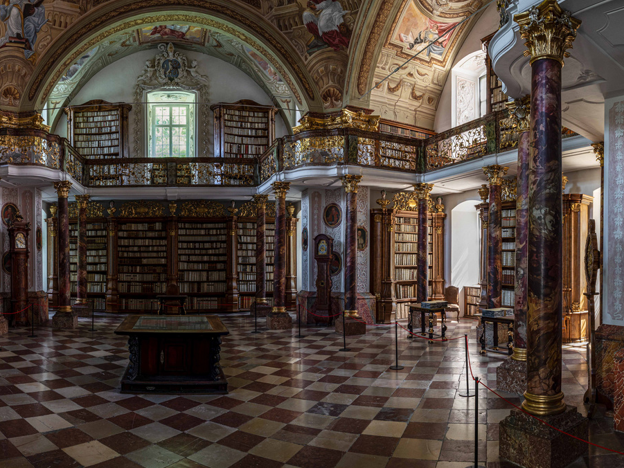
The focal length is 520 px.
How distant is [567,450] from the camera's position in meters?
4.94

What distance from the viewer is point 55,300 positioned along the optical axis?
12227mm

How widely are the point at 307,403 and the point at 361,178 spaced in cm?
790

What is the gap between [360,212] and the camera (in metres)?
14.2

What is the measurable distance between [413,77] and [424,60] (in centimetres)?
45

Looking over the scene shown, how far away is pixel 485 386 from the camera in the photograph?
6802 mm

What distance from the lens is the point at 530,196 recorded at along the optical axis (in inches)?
211

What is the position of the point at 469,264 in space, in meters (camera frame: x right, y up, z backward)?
(4.21, -0.93, -16.94)

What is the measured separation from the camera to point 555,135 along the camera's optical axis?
5282 mm

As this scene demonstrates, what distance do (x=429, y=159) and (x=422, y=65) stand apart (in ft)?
8.06

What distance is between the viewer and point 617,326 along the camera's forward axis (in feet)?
22.8

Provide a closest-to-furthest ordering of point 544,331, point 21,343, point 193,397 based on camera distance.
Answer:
point 544,331 → point 193,397 → point 21,343

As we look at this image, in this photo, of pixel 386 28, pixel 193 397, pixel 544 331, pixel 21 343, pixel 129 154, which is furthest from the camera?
pixel 129 154

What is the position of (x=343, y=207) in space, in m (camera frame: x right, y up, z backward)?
(0.58, 0.64, -13.62)

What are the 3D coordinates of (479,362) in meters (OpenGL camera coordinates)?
(2.56, -2.14, -9.63)

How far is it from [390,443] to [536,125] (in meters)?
3.15

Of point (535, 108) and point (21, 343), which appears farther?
point (21, 343)

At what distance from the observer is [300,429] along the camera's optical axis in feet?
17.9

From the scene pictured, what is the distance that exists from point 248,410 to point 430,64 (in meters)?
11.6

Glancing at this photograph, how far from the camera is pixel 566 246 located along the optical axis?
42.0 ft

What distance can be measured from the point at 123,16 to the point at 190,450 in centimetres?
1139

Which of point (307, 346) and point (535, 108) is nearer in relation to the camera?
point (535, 108)

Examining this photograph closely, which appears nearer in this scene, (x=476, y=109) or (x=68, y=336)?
(x=68, y=336)
